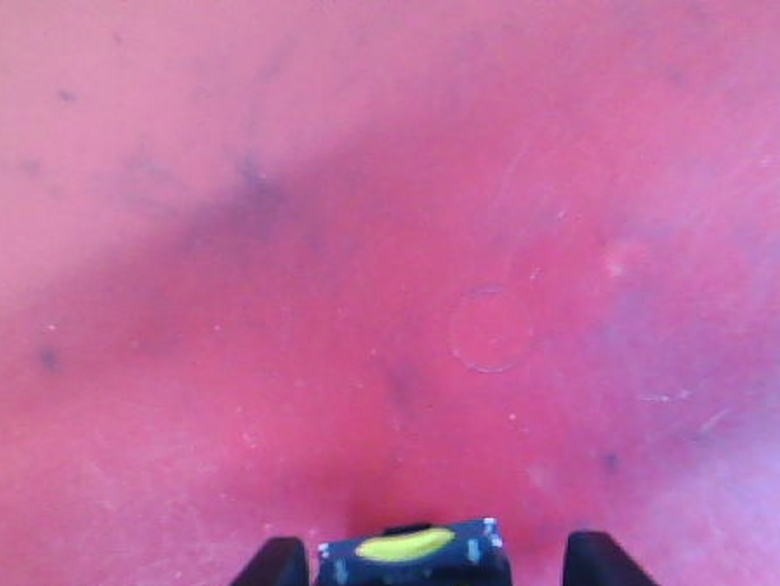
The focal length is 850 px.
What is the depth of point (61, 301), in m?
0.163
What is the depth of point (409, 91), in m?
0.167
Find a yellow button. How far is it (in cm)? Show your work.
Pixel: (412, 546)
Edge pixels: (358, 555), (453, 539)
Apparent size = √((453 - 358)² + (555 - 539)²) = 96 px
Real size ≈ 1.4 cm
Distance = focal length · real size / apparent size = 850 · 1.4 / 96 = 12.4 cm
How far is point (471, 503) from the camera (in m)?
0.167
